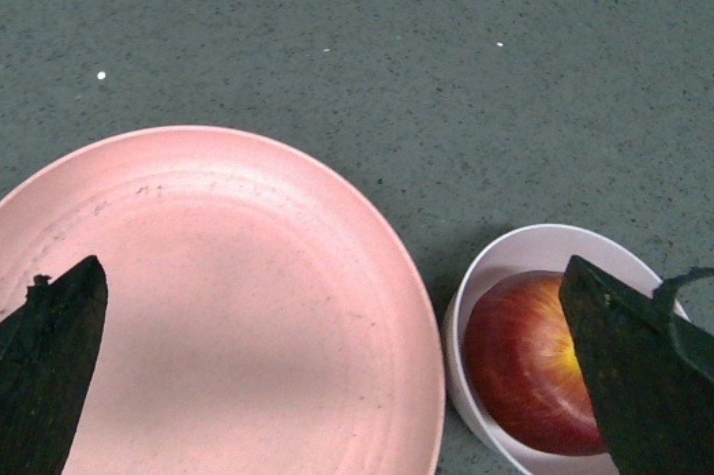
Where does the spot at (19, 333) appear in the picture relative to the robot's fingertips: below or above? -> The spot at (19, 333) appears below the robot's fingertips in the picture.
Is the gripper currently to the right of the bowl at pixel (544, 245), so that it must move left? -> no
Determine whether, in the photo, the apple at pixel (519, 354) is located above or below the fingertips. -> In the photo, the apple at pixel (519, 354) is below the fingertips.
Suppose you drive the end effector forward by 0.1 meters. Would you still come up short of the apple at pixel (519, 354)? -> no
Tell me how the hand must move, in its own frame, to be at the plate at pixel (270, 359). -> Expressed in the hand's own frame, the displacement to the plate at pixel (270, 359) is 0.013 meters left, 0.132 meters down and 0.097 meters forward.
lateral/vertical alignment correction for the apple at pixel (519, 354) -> Aiming the tool tip at the apple at pixel (519, 354) without moving forward requires 0.086 meters right and 0.101 meters down.
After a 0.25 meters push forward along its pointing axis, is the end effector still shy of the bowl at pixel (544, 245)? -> no
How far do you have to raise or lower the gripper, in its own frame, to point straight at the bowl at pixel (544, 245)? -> The up/down offset of the bowl at pixel (544, 245) from the tool axis, in gripper coordinates, is 0.094 meters down.
